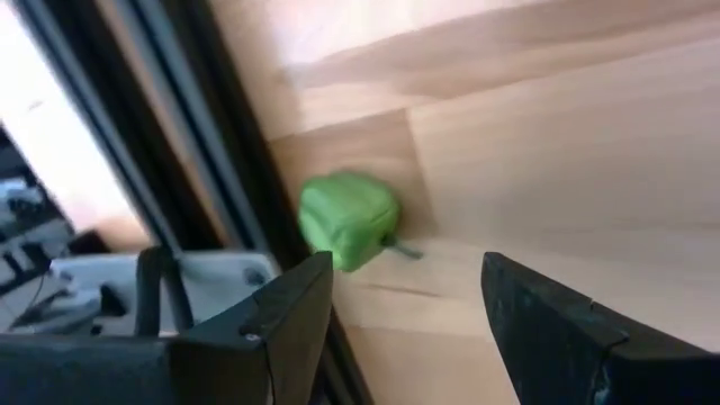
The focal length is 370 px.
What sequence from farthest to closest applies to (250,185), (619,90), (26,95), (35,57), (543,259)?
(26,95) > (35,57) > (250,185) > (543,259) > (619,90)

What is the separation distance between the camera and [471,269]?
0.475 feet

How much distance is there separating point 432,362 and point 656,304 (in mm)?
101

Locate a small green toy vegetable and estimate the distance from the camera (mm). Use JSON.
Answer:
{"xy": [350, 219], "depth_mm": 131}

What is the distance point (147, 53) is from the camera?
5.59 inches

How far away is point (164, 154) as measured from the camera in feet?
0.583

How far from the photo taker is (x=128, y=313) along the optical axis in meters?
0.220

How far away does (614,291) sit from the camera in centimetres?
12.7

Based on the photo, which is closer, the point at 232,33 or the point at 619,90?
the point at 619,90

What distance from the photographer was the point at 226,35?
0.462 feet

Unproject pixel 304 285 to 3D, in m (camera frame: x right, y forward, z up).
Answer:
(-0.015, 0.090, -0.020)

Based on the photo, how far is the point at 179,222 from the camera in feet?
0.619

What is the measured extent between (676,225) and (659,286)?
0.077 ft

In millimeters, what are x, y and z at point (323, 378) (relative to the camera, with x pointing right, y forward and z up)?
(-21, 190, -90)

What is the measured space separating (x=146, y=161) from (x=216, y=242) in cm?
5.3

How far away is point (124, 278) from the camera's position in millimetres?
203

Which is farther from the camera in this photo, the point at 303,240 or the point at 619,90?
the point at 303,240

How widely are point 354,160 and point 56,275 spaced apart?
0.228 meters
